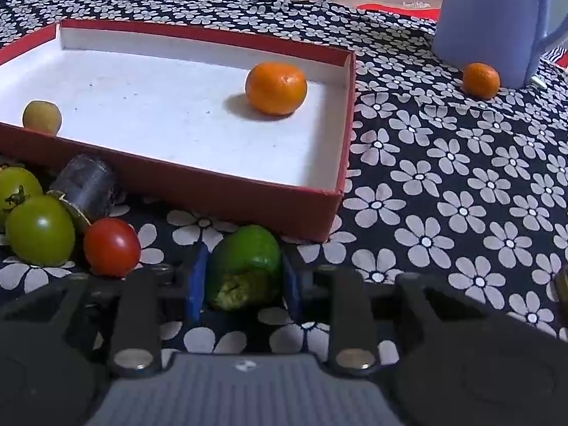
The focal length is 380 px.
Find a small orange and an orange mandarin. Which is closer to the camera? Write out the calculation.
Small orange: at (481, 80), depth ~ 33.2 cm
Orange mandarin: at (276, 89), depth ~ 26.1 cm
Compare the depths: 26.1 < 33.2
Closer to the camera: orange mandarin
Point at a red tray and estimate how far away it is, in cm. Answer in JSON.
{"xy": [205, 187], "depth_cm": 17.9}
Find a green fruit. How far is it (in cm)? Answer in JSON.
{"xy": [245, 269], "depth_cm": 12.5}
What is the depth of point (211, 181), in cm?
17.5
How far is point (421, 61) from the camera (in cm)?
41.4
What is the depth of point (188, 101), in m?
0.291
